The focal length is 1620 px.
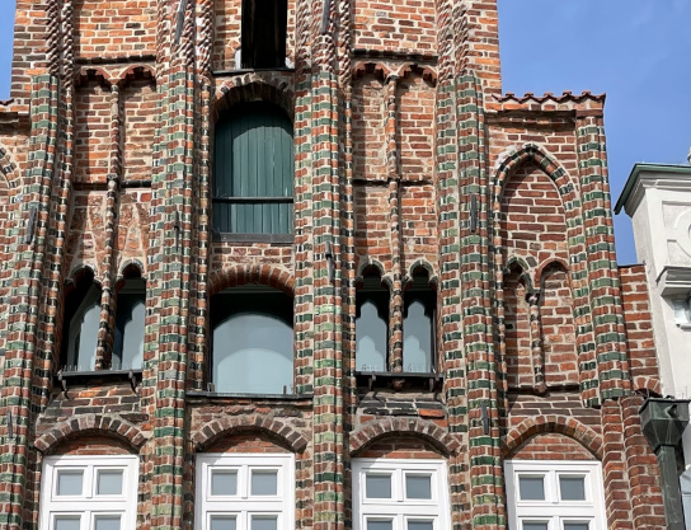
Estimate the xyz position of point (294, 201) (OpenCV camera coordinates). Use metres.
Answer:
(-0.49, -0.61, 15.44)

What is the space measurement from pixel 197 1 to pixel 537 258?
4285 mm

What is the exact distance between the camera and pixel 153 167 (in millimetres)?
15448

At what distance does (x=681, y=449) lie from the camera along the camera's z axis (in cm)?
1408

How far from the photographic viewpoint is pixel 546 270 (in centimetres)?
1522

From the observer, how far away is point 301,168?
15.4 meters

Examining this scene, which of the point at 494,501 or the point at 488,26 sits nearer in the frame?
the point at 494,501

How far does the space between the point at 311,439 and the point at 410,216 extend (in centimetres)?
251

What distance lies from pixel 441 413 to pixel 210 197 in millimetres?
3019

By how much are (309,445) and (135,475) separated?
1.53 m

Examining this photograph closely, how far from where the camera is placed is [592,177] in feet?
50.9

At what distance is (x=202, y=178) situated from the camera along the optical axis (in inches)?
601

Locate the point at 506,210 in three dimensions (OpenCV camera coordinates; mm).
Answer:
(1516, -519, 15432)

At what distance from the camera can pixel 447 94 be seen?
52.2 ft

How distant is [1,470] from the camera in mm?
13763

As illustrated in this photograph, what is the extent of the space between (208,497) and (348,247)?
2.68 meters

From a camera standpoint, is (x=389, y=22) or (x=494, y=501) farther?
(x=389, y=22)

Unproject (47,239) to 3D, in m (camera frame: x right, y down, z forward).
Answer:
(-2.76, -0.23, 14.85)

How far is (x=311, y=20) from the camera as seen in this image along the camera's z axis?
1618 centimetres

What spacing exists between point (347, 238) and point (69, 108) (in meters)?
3.07
